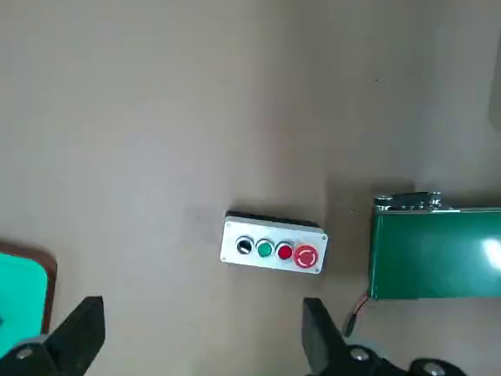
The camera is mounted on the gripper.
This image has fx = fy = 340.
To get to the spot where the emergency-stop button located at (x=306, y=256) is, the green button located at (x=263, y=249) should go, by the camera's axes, 67 millimeters to the right, 9 millimeters down and 8 millimeters back.
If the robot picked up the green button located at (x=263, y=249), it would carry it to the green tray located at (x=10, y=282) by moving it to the left in the frame.
